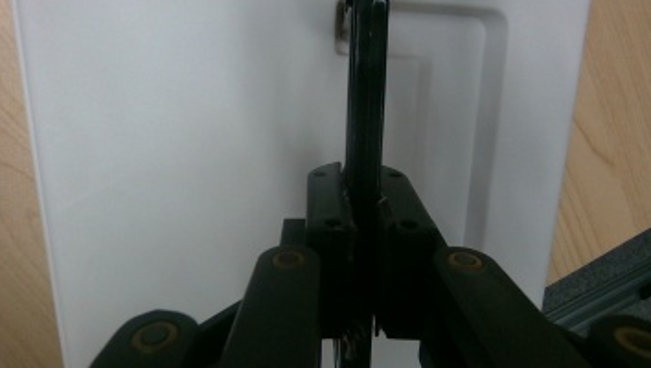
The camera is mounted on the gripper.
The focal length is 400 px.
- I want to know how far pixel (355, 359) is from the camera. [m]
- 0.088 metres.
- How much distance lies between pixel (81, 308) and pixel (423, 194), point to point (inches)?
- 5.9 inches.
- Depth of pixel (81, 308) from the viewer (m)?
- 0.159 metres.
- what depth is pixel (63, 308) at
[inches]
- 6.2 inches.
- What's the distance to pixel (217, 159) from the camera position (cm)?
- 15.6 centimetres.
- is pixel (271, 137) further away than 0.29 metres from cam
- No.
